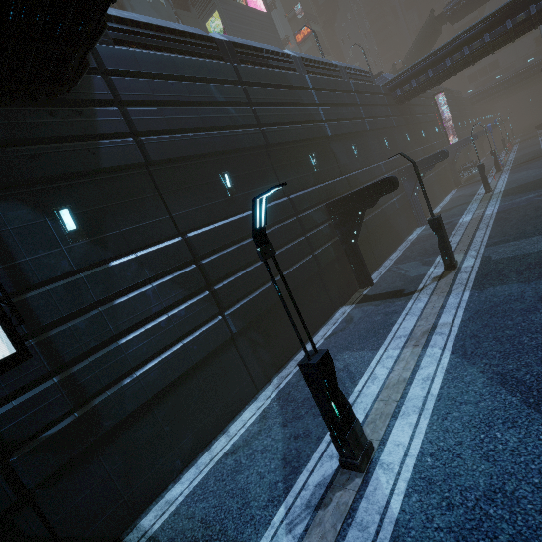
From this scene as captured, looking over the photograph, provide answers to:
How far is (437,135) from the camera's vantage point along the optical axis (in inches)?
1493

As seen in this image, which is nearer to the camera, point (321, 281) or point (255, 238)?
point (255, 238)

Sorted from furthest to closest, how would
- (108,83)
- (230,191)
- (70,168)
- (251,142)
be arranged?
1. (251,142)
2. (230,191)
3. (108,83)
4. (70,168)

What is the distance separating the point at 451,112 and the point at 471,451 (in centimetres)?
5585

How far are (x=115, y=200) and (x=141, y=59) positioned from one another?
16.5ft

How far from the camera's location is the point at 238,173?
501 inches

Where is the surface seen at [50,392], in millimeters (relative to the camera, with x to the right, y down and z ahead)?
(-4712, 2605, 6976)

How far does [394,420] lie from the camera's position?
7.11 m

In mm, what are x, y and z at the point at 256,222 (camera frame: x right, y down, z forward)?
(-242, -843, 5542)

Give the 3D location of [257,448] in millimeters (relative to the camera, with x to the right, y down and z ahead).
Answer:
(-342, 4648, 8305)

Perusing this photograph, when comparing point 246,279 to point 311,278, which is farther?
point 311,278

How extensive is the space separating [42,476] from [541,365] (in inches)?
422

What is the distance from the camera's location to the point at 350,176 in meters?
19.1

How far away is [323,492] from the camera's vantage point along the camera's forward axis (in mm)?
6160

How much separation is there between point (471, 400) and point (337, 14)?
85.0 meters

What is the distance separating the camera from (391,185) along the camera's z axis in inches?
553

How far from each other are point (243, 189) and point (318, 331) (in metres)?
6.85

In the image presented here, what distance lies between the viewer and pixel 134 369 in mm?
8333

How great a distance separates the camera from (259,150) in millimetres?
13918

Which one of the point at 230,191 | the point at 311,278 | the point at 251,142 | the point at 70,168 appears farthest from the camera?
the point at 311,278

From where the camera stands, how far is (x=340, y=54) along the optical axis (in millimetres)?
75028

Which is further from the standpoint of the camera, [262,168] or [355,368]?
[262,168]

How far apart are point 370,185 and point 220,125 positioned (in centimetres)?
711
